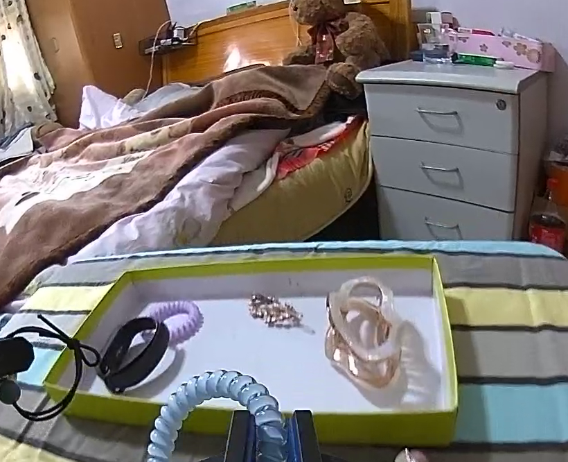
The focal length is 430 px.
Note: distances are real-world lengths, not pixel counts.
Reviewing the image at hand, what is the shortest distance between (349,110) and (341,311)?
38.87 inches

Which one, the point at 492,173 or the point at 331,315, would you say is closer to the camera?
the point at 331,315

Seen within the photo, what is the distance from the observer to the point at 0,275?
24.65 inches

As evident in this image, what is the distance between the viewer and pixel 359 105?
1.15 metres

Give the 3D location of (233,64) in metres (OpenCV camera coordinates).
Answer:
(-0.221, -0.784, 1.874)

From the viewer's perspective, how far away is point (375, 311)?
267 millimetres

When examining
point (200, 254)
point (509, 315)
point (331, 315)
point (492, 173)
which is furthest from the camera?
point (492, 173)

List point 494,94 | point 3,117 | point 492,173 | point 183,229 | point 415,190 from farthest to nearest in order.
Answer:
point 3,117 > point 415,190 > point 492,173 > point 494,94 > point 183,229

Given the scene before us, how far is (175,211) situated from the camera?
73.4 cm

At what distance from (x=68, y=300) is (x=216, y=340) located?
0.706ft

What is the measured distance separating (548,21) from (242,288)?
1243mm

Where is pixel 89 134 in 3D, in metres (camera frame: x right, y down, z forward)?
(-0.748, -0.406, 1.533)

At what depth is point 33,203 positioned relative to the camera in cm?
91.4

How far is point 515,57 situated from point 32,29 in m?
2.65

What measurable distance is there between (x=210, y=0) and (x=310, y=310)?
2.05 metres

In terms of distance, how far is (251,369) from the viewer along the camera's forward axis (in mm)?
283

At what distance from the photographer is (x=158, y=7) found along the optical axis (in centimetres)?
210.4

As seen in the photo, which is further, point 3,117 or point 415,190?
point 3,117

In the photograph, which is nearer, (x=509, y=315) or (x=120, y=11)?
(x=509, y=315)

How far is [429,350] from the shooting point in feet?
0.90

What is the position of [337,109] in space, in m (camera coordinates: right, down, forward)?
(0.150, -0.345, 1.170)

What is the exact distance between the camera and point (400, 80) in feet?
3.06

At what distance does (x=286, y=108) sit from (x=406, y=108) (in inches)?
12.47
